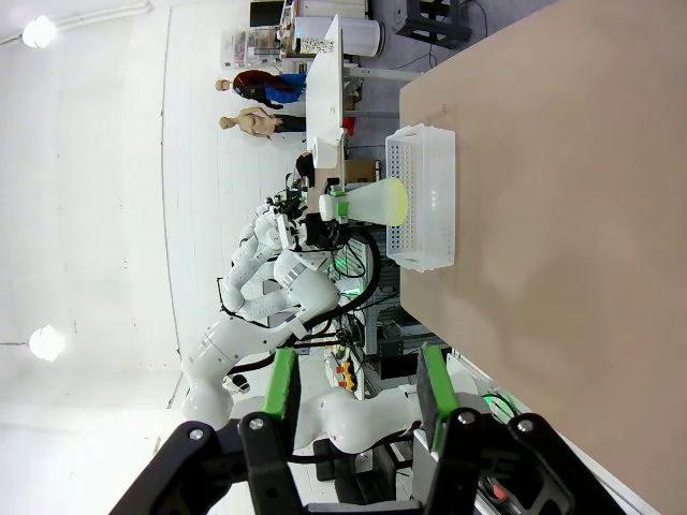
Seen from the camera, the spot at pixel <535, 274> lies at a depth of 20.5 in.
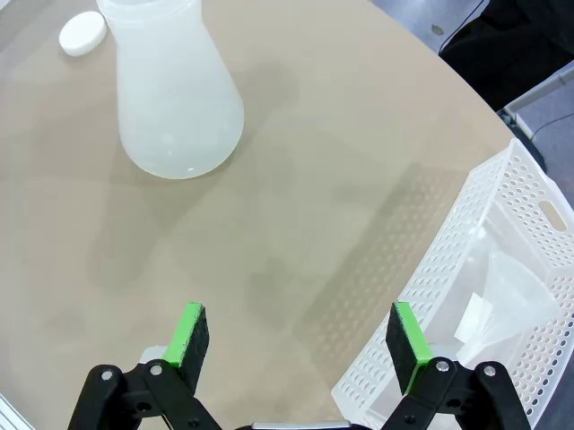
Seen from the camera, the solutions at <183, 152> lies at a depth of 8.7 in.
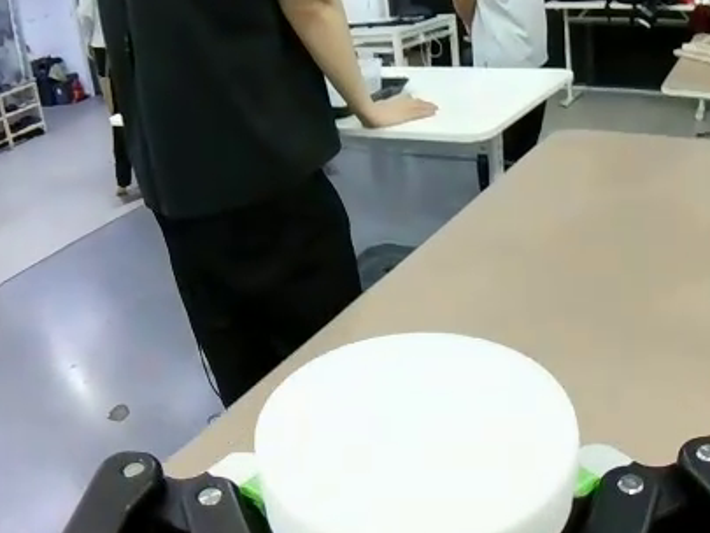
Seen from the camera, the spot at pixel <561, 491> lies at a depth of 3.7 in.
